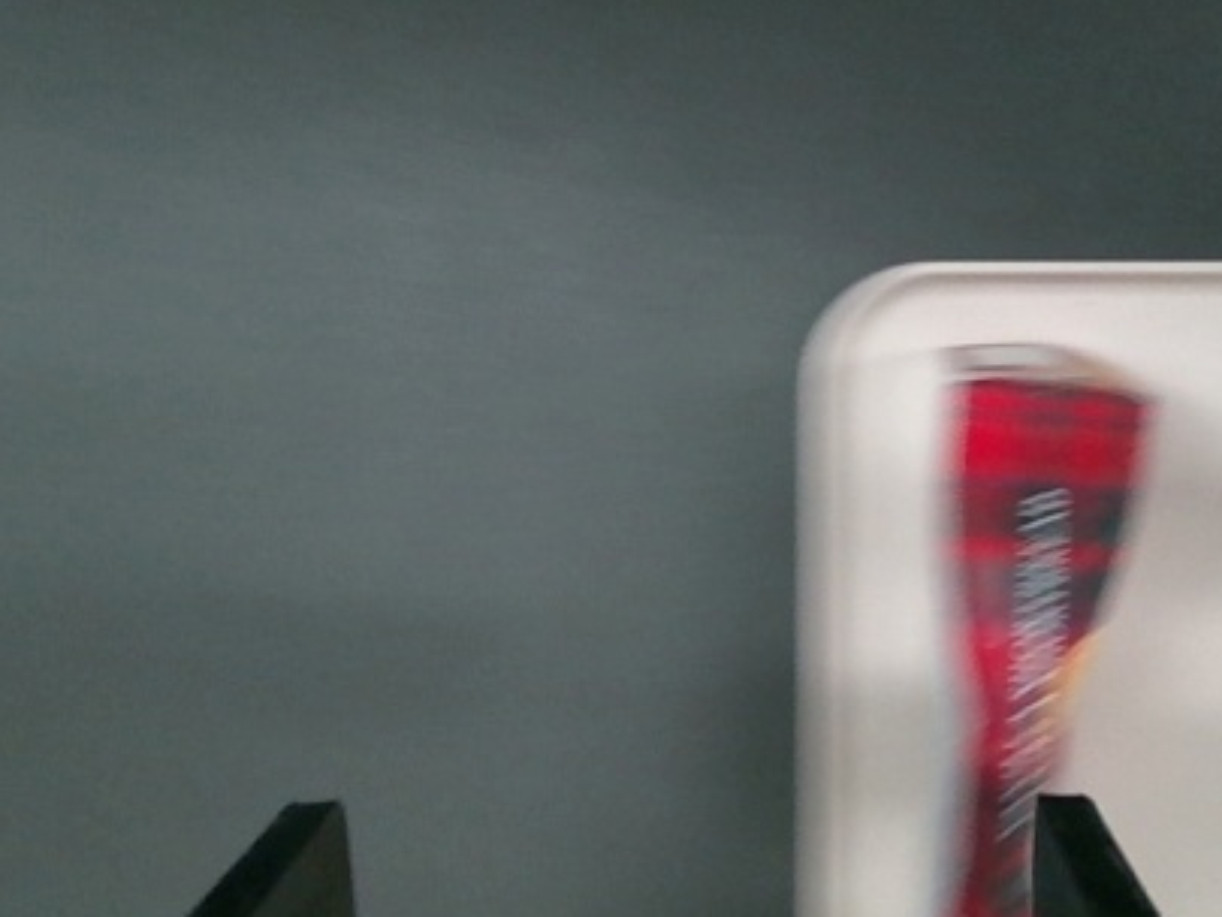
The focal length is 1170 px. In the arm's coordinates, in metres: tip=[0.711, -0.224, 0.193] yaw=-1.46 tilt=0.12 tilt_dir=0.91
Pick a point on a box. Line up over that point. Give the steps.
Box: at (1030, 568)
Spot straight below the gripper: (775, 558)
Gap right in the picture ≈ 0.062 m
Gap up in the picture ≈ 0.014 m
Picture right, in the arm's axes = (cos(yaw), sin(yaw)) = (cos(-1.46), sin(-1.46)) = (0.111, -0.994)
Picture up, in the arm's axes = (-sin(yaw), cos(yaw)) = (0.994, 0.111)
Move = gap right · picture right + gap up · picture up = 0.062 · (0.111, -0.994) + 0.014 · (0.994, 0.111) = (0.021, -0.060) m
New position = tip + move = (0.711, -0.224) + (0.021, -0.060) = (0.732, -0.284) m
Length of the move = √(0.021² + (-0.060)²) = 0.064 m
Lined up to begin with (within 0.02 m)? 0.064 ≥ 0.02, so no
